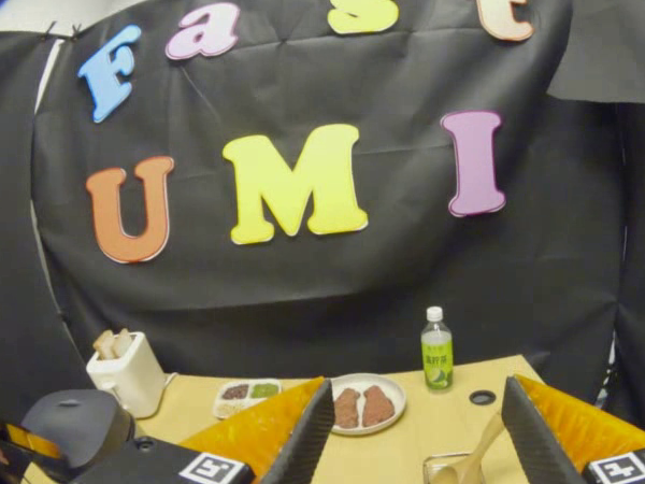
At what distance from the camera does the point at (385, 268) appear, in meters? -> around 0.860 meters
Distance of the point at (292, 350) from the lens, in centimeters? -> around 90.7 centimeters
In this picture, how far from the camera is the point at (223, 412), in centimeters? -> around 65.0 centimeters
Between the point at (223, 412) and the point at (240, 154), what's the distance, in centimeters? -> around 69.9 centimeters
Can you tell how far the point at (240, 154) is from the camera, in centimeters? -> around 87.0 centimeters
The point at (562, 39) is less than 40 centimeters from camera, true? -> no
